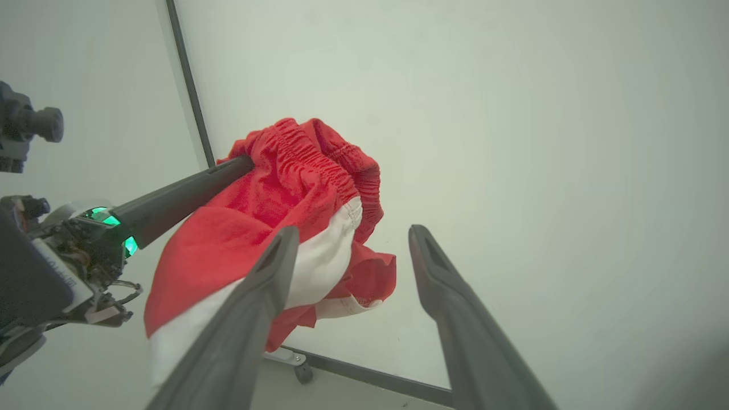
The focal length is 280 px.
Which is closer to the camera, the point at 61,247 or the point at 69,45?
the point at 61,247

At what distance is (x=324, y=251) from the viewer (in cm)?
13.9

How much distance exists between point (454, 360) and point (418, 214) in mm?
523

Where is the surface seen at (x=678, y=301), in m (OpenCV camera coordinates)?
(0.476, 0.114, 0.403)

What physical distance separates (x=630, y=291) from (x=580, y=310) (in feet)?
0.26

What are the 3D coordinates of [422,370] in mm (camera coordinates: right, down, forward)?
(142, 359, 696)

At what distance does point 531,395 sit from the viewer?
0.178ft

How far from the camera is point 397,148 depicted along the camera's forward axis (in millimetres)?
557

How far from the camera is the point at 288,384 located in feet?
2.86

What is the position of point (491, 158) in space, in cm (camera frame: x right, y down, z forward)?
(21.6, -11.8, 48.0)

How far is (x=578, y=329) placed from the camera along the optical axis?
1.605 ft

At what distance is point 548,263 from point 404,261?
271 millimetres

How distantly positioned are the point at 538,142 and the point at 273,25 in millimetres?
561

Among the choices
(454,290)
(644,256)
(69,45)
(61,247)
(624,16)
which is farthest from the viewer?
(69,45)

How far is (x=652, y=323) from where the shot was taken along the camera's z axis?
0.43 meters

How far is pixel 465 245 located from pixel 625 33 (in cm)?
38.1

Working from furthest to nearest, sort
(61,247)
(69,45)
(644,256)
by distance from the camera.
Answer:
1. (69,45)
2. (644,256)
3. (61,247)

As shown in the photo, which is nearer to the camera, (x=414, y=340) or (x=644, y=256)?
(x=644, y=256)

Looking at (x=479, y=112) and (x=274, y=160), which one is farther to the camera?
(x=479, y=112)

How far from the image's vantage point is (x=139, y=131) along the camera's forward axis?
0.66 metres

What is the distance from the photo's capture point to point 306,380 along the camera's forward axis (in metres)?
0.86

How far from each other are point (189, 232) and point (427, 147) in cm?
46.1

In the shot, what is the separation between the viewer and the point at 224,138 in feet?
2.58
